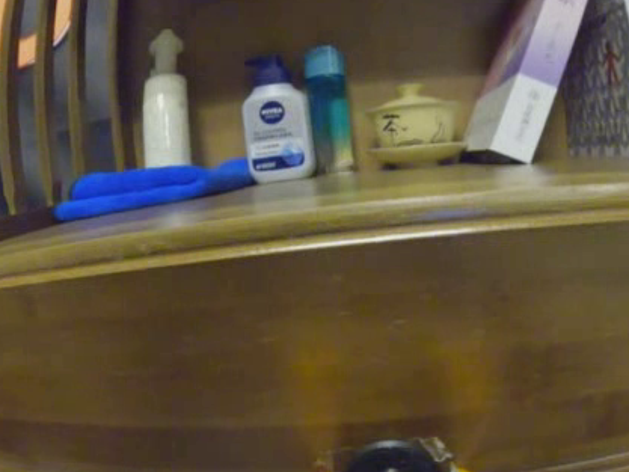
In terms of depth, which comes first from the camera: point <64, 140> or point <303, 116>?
point <64, 140>
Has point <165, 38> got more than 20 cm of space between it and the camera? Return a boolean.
true
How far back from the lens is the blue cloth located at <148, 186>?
40 cm
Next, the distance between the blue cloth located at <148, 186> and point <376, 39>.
30 cm
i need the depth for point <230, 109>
53 cm
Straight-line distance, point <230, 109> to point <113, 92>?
14 cm
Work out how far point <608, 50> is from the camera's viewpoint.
32 cm
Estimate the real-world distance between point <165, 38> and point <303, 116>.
20 cm
